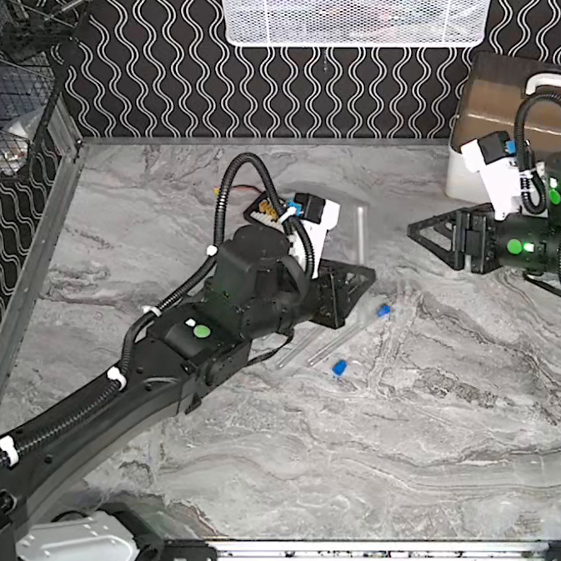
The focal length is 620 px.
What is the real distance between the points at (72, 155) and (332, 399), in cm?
73.2
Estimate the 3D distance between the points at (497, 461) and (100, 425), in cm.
57.8
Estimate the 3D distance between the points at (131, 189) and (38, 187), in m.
0.176
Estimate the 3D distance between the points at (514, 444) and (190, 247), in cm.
60.4
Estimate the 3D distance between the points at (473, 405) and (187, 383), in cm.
50.5
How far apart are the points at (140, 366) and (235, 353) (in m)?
0.090
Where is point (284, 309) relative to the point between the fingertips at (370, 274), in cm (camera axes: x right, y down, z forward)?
-9.7, 2.5, -11.4
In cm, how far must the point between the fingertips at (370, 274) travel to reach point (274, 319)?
16.5
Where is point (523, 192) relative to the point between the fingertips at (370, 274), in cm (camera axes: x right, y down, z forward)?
15.5, -9.9, -11.5
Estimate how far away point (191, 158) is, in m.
1.202
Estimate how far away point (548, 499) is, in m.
0.824
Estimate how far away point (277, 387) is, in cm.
92.3
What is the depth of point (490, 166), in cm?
65.6
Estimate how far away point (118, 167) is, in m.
1.198
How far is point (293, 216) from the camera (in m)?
0.671
